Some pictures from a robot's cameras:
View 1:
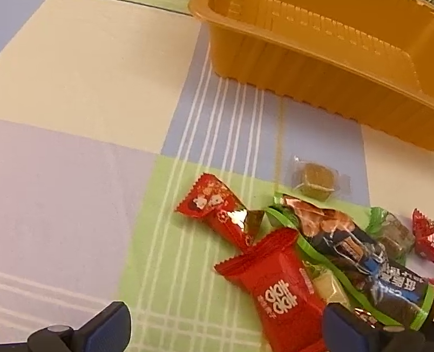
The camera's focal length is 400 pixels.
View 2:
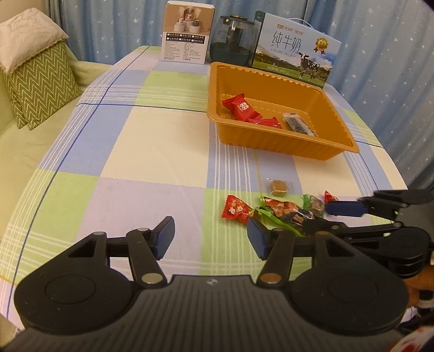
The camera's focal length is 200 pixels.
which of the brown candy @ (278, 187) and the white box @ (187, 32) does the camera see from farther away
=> Of the brown candy @ (278, 187) and the white box @ (187, 32), the one farther from the camera is the white box.
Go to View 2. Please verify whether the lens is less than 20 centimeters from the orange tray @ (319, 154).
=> no
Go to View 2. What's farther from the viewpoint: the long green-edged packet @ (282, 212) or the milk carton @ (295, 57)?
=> Of the long green-edged packet @ (282, 212) and the milk carton @ (295, 57), the camera is farther from the milk carton.
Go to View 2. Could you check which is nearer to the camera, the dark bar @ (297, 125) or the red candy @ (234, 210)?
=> Comparing how far the dark bar @ (297, 125) and the red candy @ (234, 210) are from the camera, the nearer is the red candy.
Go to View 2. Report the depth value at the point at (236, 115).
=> The distance from the camera to the point at (236, 115) is 36.5 centimeters.
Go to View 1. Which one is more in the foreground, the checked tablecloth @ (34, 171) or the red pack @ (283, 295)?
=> The checked tablecloth @ (34, 171) and the red pack @ (283, 295) differ in depth, and the closer of them is the red pack.
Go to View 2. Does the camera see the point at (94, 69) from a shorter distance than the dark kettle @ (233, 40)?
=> no
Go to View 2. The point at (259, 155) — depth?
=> The camera sees the point at (259, 155) at a depth of 32.8 centimeters.
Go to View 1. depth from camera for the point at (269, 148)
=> The camera is separated from the point at (269, 148) by 28.0 centimeters.
